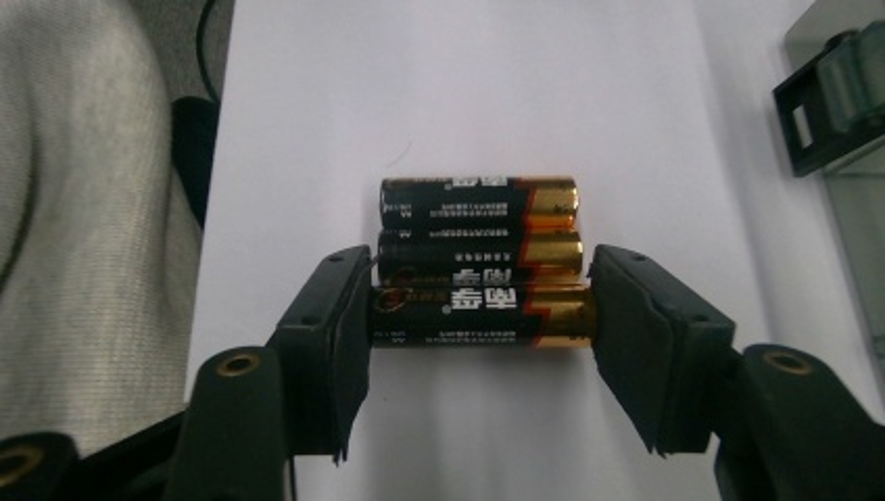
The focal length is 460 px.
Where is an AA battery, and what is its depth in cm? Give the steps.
Location: (470, 255)
Edge pixels: (378, 256), (581, 256)
Size in pixels = 581 − 378 = 203 px
Physical size ≈ 4.7 cm
Depth = focal length × physical size / size in pixels = 460 × 4.7 / 203 = 10.7 cm
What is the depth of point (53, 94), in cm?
17.2
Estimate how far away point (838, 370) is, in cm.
11.3
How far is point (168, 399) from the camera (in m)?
0.13
